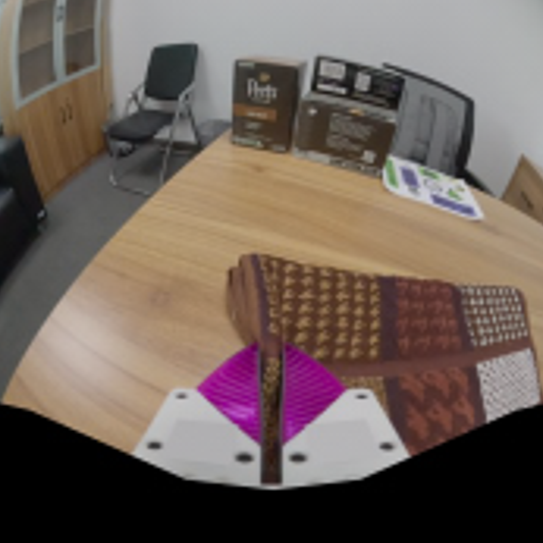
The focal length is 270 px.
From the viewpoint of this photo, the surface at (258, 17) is 100.0 cm away.
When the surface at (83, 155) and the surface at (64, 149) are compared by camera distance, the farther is the surface at (83, 155).
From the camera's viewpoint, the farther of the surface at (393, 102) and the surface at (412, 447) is the surface at (393, 102).
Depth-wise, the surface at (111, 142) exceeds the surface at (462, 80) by 74.4 cm.
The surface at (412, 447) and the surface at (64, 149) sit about 218.9 cm from each other.
